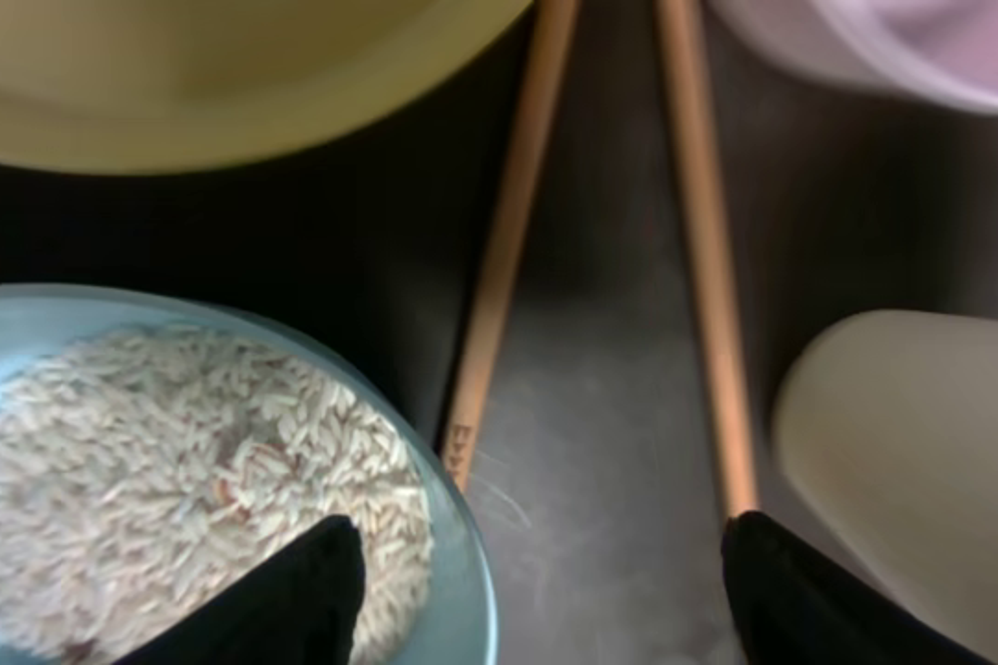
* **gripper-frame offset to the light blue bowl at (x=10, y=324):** left by 0.092 m, up by 0.028 m and forward by 0.023 m
